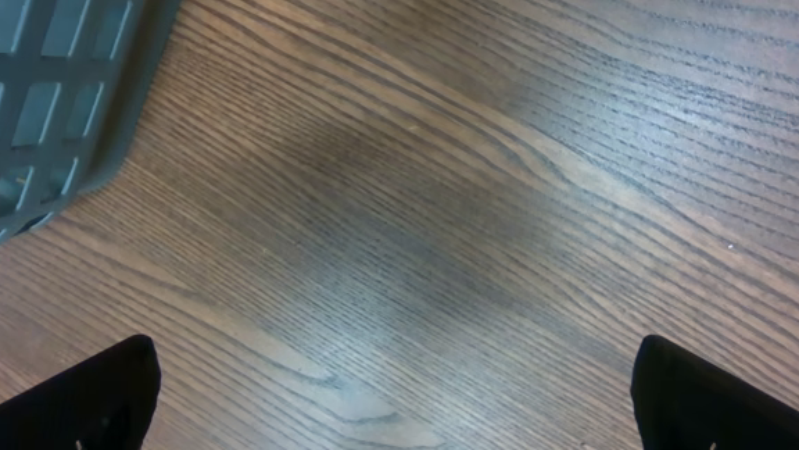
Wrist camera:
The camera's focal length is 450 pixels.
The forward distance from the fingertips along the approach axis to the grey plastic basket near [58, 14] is 10.3 cm.
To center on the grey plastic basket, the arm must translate left.
